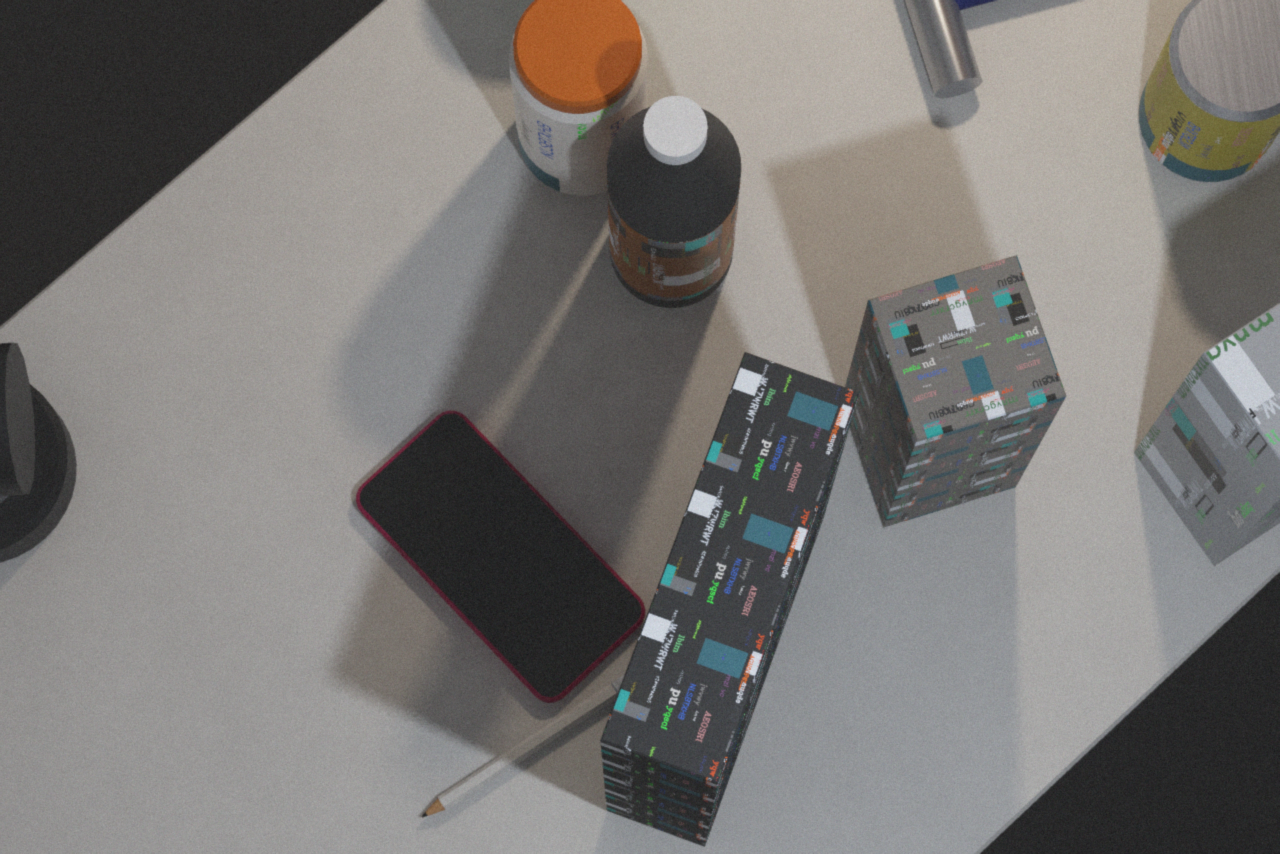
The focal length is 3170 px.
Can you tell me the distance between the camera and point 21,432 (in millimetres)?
1557

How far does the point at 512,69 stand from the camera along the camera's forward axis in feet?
5.191

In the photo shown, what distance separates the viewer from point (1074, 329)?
1.684 metres

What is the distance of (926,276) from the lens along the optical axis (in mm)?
1690

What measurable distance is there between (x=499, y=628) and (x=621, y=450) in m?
0.115

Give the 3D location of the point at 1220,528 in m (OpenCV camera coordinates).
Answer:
(0.293, 0.051, 1.603)

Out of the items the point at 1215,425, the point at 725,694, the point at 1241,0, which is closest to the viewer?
the point at 725,694

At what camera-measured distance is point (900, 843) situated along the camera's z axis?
5.323 feet

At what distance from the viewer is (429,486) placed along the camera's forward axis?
65.20 inches

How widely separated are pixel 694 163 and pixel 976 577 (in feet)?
0.946

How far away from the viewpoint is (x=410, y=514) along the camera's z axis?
5.422ft

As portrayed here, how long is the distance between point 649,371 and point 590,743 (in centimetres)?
20.0

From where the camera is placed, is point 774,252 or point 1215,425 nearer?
point 1215,425

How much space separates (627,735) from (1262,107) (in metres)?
0.496

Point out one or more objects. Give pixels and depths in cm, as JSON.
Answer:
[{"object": "jar", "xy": [575, 88], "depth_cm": 156.0}]

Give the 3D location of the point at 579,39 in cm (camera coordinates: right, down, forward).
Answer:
(-3.0, -19.1, 156.6)

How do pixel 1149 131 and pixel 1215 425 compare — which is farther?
pixel 1149 131

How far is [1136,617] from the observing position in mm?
1649
